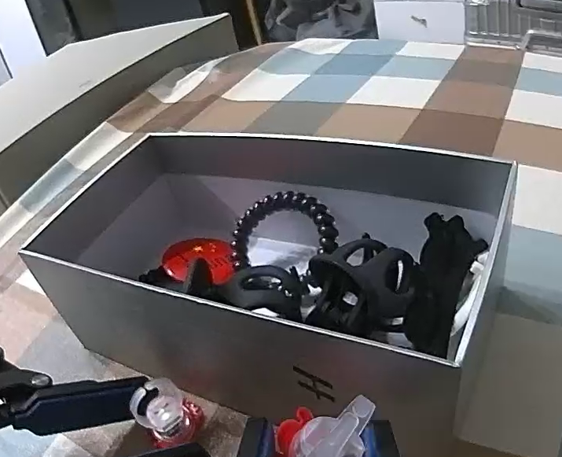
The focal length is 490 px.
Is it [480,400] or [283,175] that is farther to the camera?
[283,175]

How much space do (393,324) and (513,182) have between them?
67 millimetres

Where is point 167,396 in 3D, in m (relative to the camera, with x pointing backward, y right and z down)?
(-0.170, -0.044, 0.061)

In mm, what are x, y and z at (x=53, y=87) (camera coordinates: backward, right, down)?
(-529, -276, -179)

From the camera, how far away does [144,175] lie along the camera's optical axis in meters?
0.251

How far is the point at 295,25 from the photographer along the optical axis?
72.90 inches

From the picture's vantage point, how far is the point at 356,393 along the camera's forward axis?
0.421 feet

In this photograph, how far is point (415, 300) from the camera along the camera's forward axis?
0.164m

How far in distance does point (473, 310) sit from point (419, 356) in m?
0.020

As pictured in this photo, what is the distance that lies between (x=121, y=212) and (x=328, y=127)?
177mm

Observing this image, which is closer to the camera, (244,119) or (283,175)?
(283,175)

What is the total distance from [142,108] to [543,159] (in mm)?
376

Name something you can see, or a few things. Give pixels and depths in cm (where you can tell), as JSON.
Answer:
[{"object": "black bead bracelet", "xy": [287, 223]}, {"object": "beige box lid", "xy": [86, 109], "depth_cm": 45.7}, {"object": "grey open box", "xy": [228, 329], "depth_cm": 14.0}]

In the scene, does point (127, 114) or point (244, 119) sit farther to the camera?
point (127, 114)

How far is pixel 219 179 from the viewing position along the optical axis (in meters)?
0.248

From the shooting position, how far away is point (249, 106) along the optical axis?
0.427 meters

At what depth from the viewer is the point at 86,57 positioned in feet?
2.050

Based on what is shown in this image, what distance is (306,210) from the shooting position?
22.0 centimetres
